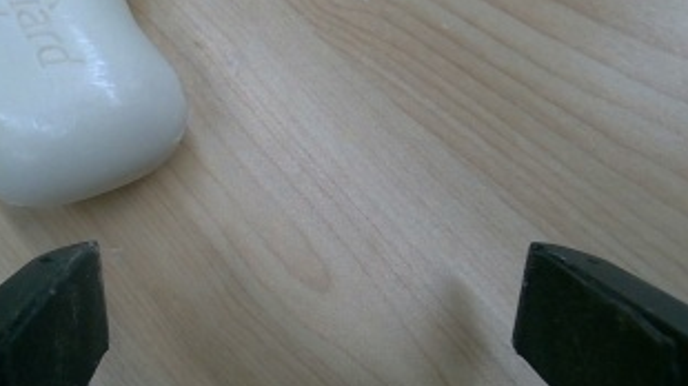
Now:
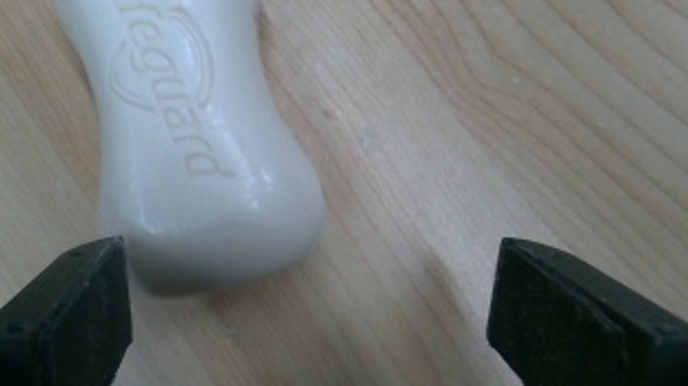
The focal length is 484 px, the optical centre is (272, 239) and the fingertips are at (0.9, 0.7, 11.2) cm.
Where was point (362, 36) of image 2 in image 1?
out of view
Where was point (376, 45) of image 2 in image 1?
out of view
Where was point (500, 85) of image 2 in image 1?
[352, 4]
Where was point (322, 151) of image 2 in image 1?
[195, 76]
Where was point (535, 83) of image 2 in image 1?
out of view
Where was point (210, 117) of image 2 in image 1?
[59, 14]
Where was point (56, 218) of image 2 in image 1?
out of view
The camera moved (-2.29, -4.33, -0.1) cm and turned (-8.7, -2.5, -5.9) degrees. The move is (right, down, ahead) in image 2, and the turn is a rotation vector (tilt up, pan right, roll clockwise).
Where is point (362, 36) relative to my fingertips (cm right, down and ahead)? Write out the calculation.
Same point in image 1: out of view, so can't triangulate
Depth: about 12.8 cm
Right of the camera = (x - centre x) * depth / focal length = (362 - 272) * 12.8 / 484 = 2.4 cm
Down from the camera = (y - centre y) * depth / focal length = (36 - 239) * 12.8 / 484 = -5.4 cm
Offset = (right, down, depth) - fingertips = (2.4, -5.4, 12.8) - (0.9, 0.7, 11.2) = (1.5, -6.1, 1.6) cm
Between the fingers? no
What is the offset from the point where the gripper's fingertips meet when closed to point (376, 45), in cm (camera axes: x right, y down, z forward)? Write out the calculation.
Same point in image 1: out of view, so can't triangulate
Depth: about 12.8 cm
Right of the camera = (x - centre x) * depth / focal length = (376 - 272) * 12.8 / 484 = 2.8 cm
Down from the camera = (y - centre y) * depth / focal length = (45 - 239) * 12.8 / 484 = -5.1 cm
Offset = (right, down, depth) - fingertips = (2.8, -5.1, 12.8) - (0.9, 0.7, 11.2) = (1.9, -5.8, 1.6) cm
Between the fingers? no
